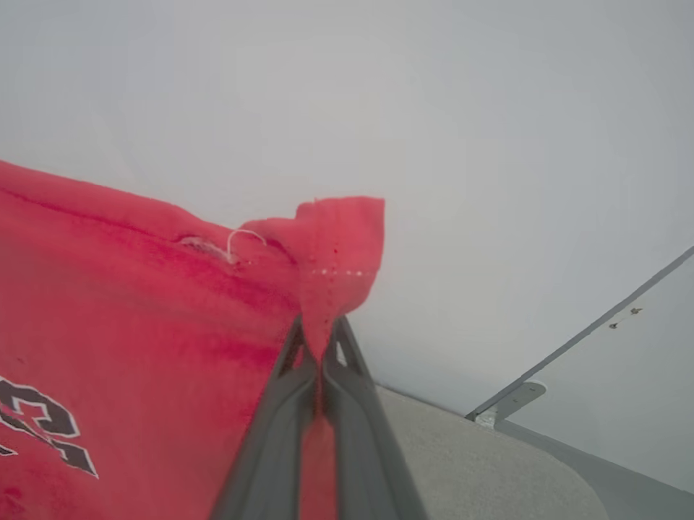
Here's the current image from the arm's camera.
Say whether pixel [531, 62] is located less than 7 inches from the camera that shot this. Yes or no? No.
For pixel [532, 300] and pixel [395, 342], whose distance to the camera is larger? Pixel [395, 342].
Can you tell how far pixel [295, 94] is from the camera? 13.6 inches.
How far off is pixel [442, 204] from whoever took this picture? 15.9 inches.
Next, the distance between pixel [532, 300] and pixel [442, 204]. 7.2 inches.
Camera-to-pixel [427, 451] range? 16.2 inches.
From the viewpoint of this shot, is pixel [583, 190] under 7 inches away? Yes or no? No.
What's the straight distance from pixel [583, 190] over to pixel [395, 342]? 13.3 inches.
